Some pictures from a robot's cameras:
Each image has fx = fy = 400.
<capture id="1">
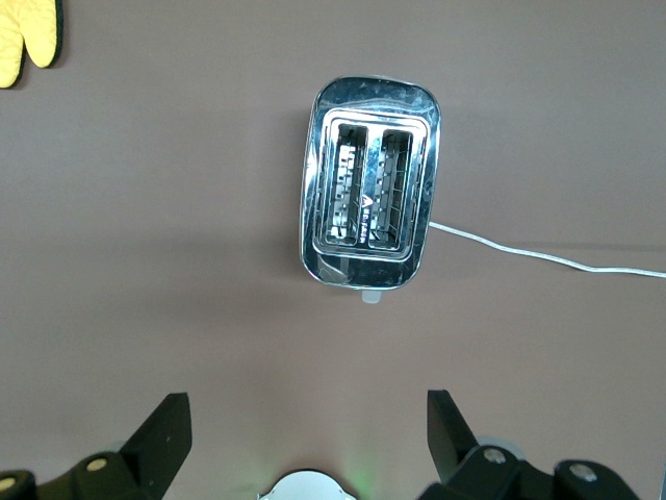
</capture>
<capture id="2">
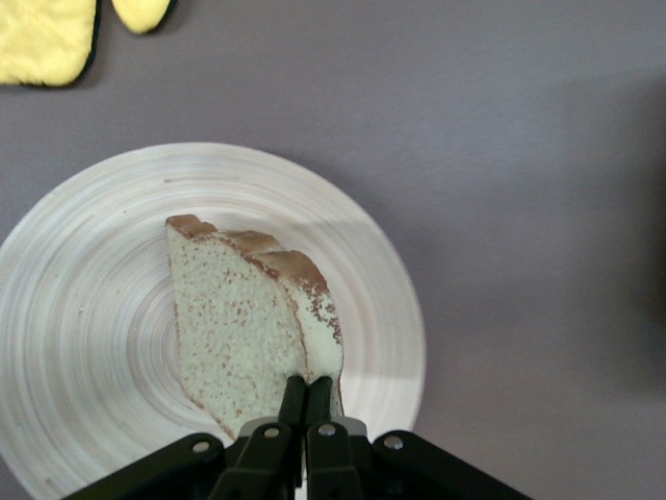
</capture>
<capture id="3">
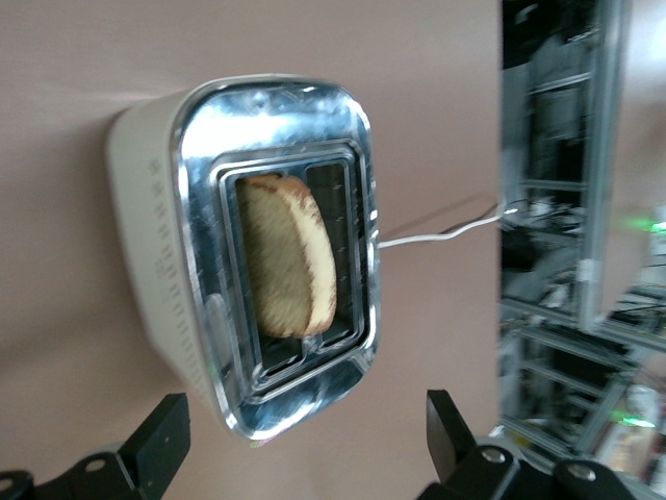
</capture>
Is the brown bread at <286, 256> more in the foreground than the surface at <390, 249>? Yes.
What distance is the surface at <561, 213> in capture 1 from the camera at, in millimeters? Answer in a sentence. It's 663 mm away.
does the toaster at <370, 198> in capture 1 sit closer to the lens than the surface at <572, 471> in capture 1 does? No.
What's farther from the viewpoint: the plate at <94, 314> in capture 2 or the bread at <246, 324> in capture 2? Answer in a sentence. The plate is further away.
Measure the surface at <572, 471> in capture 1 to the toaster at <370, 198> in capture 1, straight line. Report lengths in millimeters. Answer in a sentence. I get 398 mm.
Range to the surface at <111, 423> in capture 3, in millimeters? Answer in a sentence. It's 391 mm away.
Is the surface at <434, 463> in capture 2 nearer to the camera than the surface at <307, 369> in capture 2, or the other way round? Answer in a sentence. The nearer one is the surface at <434, 463> in capture 2.
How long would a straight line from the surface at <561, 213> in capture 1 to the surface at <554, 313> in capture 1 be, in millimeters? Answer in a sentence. I'd say 173 mm.
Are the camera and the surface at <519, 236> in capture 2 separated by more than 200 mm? Yes.
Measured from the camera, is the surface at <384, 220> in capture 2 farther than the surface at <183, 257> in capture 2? Yes.
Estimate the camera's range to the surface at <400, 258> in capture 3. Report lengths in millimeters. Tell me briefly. Maybe 628 mm.
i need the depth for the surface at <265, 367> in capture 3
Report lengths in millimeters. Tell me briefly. 280 mm or so.
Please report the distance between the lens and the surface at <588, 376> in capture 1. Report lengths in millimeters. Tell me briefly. Approximately 717 mm.
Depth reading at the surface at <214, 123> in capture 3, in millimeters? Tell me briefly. Depth: 219 mm.
